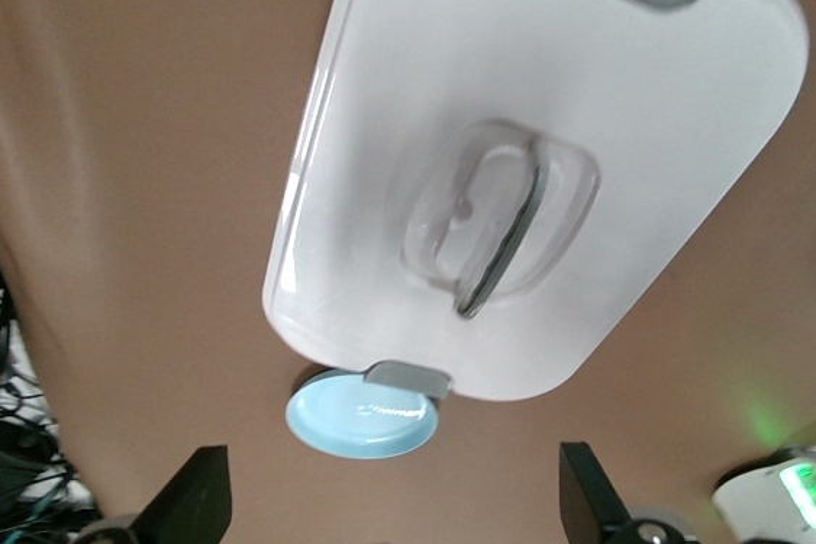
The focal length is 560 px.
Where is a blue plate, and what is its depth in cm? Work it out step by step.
Pixel: (344, 415)
Endpoints: (293, 397), (427, 440)
Apparent size = sqrt((427 - 293)^2 + (440 - 397)^2) = 141 px
Actual size ≈ 18.1 cm
Depth = focal length * actual size / apparent size = 560 * 18.1 / 141 = 71.9 cm
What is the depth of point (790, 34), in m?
0.259
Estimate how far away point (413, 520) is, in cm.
90.3
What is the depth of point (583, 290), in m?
0.369
